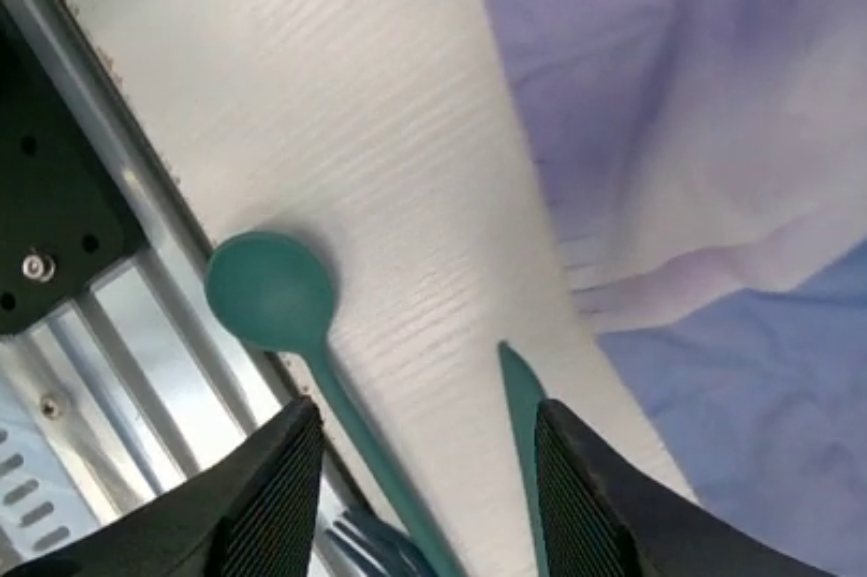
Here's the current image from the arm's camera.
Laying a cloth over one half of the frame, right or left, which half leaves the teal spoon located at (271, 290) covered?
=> left
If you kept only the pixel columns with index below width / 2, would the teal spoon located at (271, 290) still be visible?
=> yes
